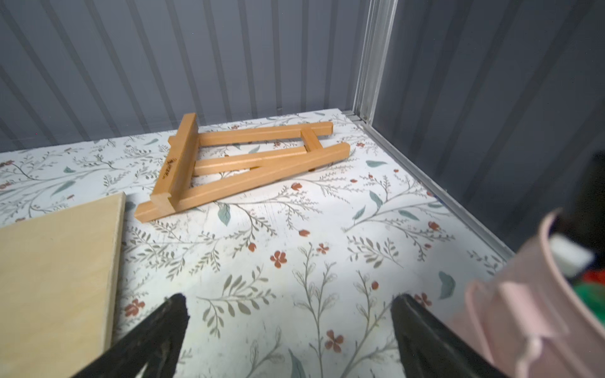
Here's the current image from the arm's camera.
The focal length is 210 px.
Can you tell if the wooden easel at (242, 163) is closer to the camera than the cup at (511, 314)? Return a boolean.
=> False
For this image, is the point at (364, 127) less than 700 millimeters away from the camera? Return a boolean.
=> True
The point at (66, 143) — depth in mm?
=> About 410 millimeters.
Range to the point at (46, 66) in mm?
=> About 344 millimeters from the camera.
